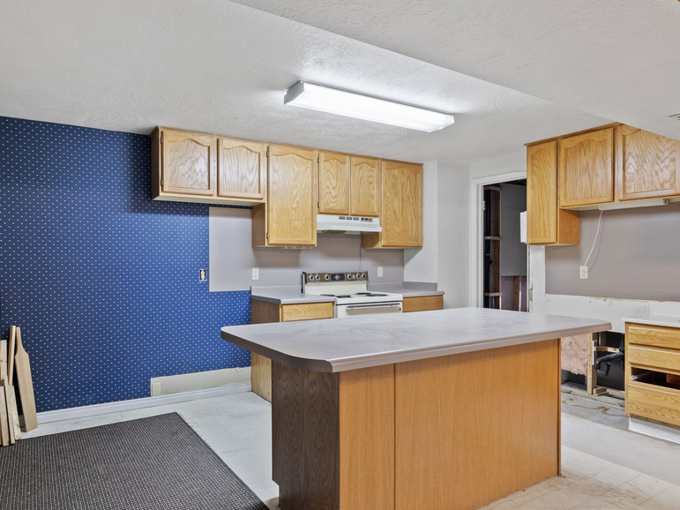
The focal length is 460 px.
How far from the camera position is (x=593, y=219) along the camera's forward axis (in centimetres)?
419

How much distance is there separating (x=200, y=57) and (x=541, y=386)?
2579 millimetres

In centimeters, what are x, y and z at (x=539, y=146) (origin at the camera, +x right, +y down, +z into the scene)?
(178, -97, 422)

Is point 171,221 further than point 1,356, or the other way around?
point 171,221

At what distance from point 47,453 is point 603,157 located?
4.56 meters

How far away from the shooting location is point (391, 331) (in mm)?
2260

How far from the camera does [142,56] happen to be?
2.41 metres

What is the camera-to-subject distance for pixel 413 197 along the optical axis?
17.0ft

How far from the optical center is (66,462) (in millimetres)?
2729

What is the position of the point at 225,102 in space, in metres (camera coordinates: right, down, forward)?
(-0.79, -1.04, 3.12)

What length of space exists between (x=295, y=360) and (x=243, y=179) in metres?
2.71

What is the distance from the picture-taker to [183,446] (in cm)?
300

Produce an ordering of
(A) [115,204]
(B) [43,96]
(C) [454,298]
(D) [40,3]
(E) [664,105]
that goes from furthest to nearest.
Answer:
(C) [454,298]
(A) [115,204]
(B) [43,96]
(E) [664,105]
(D) [40,3]

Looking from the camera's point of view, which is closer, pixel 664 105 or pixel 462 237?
pixel 664 105

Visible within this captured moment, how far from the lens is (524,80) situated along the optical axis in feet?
7.19

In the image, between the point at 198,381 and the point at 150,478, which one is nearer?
the point at 150,478

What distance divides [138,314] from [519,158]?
156 inches

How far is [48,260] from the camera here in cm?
349

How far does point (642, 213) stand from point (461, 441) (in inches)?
111

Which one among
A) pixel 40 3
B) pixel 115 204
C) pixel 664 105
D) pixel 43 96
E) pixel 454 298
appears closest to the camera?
pixel 40 3

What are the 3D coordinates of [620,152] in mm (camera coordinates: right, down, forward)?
(2159, -792, 3652)

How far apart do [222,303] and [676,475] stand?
3.49 meters

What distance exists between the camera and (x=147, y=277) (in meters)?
3.92
